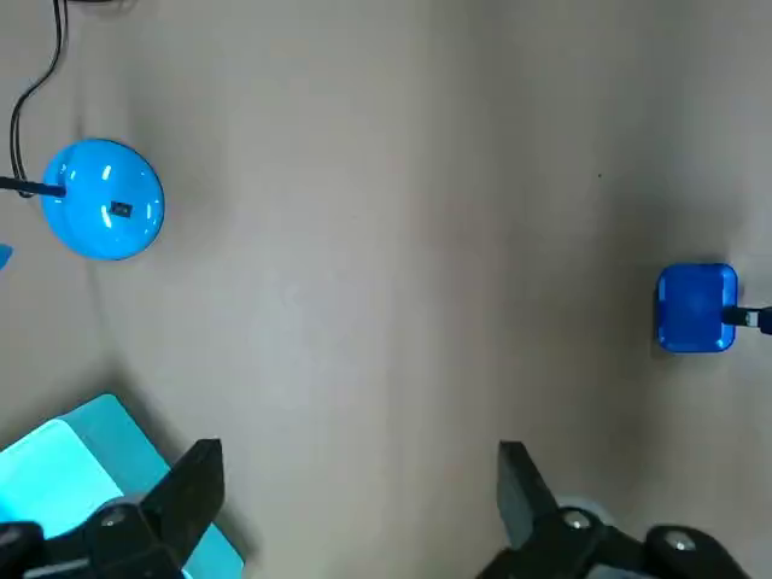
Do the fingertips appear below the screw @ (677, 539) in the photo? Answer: no
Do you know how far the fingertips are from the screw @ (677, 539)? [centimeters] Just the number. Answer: 9.3
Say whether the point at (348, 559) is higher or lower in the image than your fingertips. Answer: lower
